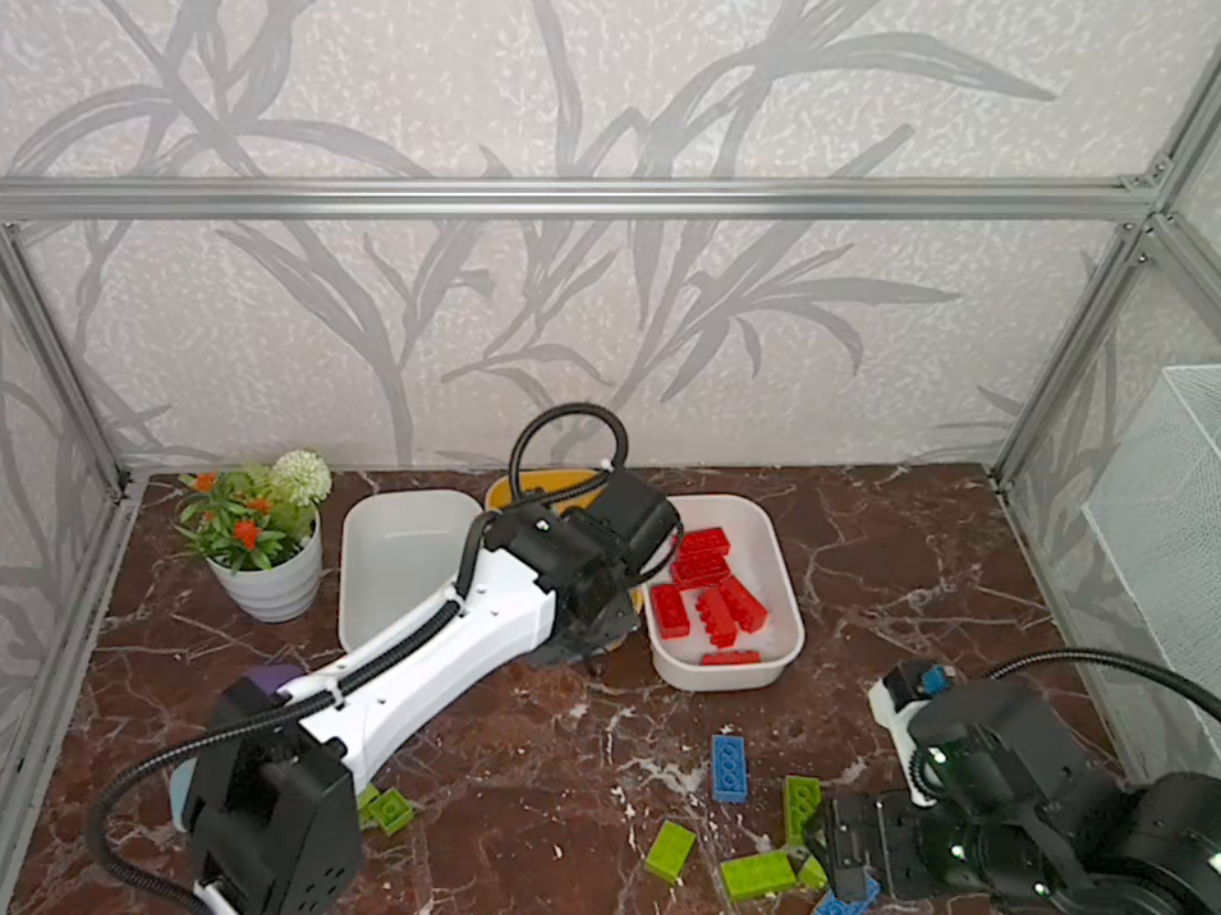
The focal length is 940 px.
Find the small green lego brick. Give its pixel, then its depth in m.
(668, 855), 0.895 m
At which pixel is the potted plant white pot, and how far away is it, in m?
(258, 527), 0.976 m
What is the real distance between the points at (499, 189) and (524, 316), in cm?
17.1
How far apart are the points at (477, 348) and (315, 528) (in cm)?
29.6
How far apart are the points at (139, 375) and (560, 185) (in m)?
0.561
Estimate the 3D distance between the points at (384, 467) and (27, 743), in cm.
53.5
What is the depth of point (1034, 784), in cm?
47.9
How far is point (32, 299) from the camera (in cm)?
103.3
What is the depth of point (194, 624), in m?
1.087
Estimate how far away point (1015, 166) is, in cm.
96.4
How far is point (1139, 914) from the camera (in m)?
0.429
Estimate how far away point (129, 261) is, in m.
1.032
